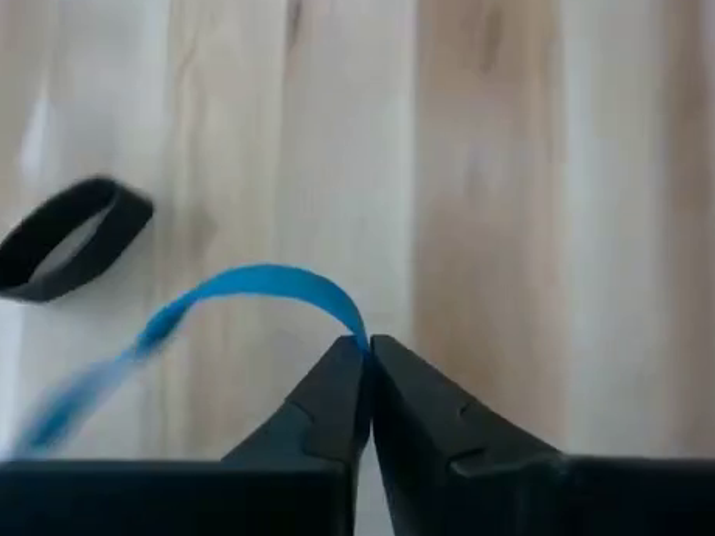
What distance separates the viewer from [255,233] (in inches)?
6.39

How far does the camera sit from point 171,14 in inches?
6.96

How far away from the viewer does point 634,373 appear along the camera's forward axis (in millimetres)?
145

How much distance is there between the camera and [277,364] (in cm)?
15.6

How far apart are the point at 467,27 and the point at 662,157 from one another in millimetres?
71

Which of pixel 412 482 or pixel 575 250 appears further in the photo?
pixel 575 250

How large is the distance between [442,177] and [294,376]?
3.02 inches

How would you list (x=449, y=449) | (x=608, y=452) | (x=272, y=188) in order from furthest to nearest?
(x=272, y=188) > (x=608, y=452) > (x=449, y=449)

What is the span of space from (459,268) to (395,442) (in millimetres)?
80

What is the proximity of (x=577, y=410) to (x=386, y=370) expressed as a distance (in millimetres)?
84

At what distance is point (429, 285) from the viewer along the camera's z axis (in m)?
0.15

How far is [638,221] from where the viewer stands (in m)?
0.15

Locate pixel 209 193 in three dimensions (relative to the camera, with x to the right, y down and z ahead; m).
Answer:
(-0.050, -0.025, 0.166)

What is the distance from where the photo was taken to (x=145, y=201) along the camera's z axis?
16.6 cm

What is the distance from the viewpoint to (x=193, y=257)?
16.3cm

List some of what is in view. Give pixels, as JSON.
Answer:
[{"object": "blue rubber band", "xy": [266, 288]}, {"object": "small black band", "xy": [66, 243]}]

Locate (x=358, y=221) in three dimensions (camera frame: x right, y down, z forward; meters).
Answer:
(0.000, -0.015, 0.159)

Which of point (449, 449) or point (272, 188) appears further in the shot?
point (272, 188)
